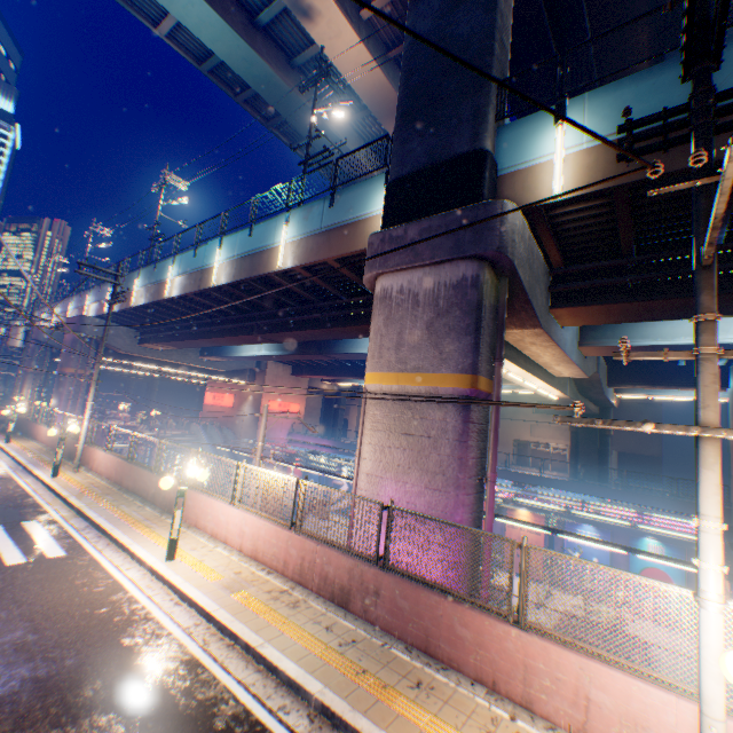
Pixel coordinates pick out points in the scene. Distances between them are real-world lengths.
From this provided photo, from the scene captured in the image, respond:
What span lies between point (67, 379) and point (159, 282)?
1363 cm

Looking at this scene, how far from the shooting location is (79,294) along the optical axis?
32625 mm

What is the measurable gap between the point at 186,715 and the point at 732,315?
1506 centimetres

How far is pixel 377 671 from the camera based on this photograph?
5.70 m

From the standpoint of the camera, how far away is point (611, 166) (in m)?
7.95

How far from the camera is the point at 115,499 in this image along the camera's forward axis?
13.0 meters

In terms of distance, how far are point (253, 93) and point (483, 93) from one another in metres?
21.6

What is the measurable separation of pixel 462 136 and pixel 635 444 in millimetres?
42859

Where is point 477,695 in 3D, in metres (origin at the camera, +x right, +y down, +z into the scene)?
(1.63, 4.87, 5.42)

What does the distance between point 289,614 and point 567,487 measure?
24.1 m

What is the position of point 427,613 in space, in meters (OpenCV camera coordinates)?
(1.05, 4.25, 6.31)

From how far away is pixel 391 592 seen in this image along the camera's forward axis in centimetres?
679

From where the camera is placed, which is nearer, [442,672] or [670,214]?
[442,672]

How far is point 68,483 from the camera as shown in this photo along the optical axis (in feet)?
47.2

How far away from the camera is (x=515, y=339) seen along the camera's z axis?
40.3ft

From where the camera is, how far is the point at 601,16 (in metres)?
17.8

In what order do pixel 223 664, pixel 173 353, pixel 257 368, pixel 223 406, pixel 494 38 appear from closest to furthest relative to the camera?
pixel 223 664 < pixel 494 38 < pixel 173 353 < pixel 257 368 < pixel 223 406

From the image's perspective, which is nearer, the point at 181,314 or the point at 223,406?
the point at 181,314

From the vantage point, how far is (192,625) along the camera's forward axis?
261 inches

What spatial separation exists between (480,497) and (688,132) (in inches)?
295

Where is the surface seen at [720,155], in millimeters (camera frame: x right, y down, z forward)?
(6608, -3939, 6832)

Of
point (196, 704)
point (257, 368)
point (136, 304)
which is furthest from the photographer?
point (257, 368)

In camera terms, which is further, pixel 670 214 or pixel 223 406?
pixel 223 406
